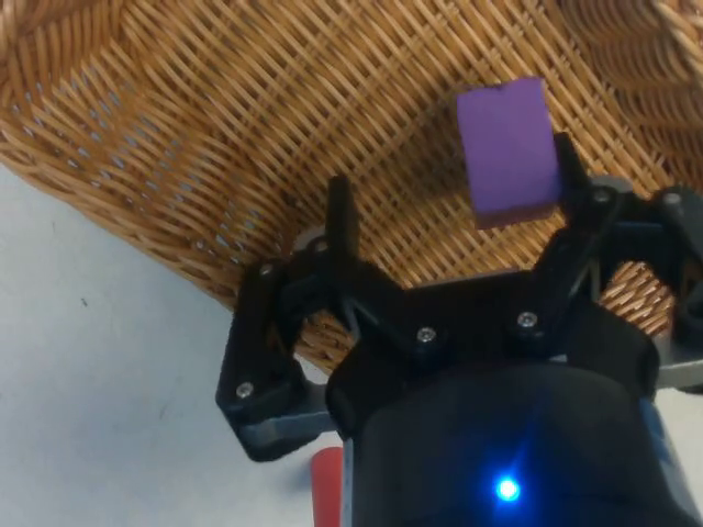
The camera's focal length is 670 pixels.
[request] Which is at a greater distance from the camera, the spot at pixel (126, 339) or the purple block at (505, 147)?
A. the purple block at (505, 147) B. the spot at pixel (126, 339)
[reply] B
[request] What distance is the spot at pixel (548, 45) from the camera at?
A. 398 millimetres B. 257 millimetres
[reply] B
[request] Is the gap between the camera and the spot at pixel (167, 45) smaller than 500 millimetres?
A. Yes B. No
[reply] A
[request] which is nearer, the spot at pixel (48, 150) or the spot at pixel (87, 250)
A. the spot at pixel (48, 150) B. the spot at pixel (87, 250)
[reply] A
